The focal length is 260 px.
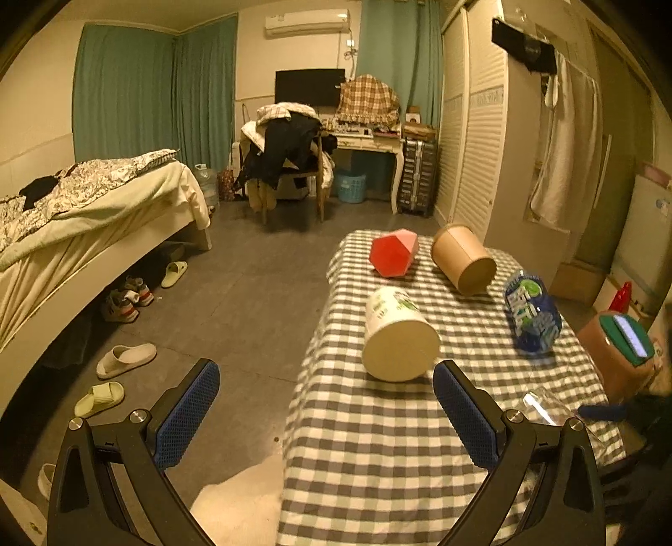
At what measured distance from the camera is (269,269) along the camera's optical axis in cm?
140.3

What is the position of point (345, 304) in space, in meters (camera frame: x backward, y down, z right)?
(-0.332, 0.022, 0.024)

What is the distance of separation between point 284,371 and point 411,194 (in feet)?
6.51

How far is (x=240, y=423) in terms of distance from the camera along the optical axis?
2.205 ft

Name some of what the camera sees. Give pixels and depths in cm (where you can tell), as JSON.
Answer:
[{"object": "bed", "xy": [84, 210]}, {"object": "green phone", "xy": [622, 349]}, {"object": "white paper cup", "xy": [397, 334], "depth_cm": 20.7}, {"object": "red cup", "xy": [393, 252], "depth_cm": 36.9}, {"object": "blue-printed cup", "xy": [531, 313], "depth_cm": 23.3}, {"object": "brown cup", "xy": [462, 258], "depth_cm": 33.1}]

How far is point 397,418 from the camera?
0.20 m

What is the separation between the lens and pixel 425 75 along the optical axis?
5.934 feet

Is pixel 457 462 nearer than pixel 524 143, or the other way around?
pixel 457 462

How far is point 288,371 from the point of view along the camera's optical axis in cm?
85.4

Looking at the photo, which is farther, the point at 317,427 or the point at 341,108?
the point at 341,108

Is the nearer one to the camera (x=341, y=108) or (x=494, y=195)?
(x=494, y=195)

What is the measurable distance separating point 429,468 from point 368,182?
8.815 feet

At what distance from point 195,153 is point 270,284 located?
275.3 cm

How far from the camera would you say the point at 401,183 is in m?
2.16

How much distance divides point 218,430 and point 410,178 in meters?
2.30

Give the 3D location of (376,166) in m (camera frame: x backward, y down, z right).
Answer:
(-2.367, -1.213, 0.500)

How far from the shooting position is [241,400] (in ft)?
2.42

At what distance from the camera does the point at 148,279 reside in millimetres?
1278
